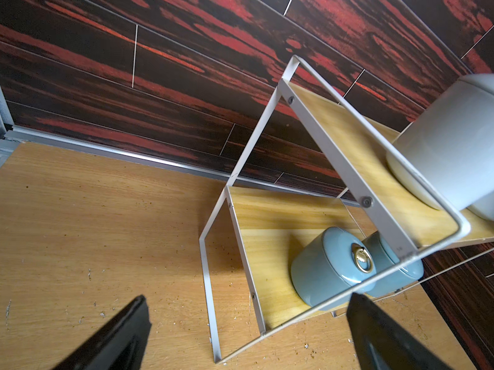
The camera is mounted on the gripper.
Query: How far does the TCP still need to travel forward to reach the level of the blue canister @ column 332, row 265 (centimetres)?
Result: 10.2 cm more.
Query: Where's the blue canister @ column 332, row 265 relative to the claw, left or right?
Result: Hmm, right.
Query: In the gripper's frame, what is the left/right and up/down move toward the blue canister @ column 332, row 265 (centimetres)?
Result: Move 9.3 cm right and 8.3 cm down.
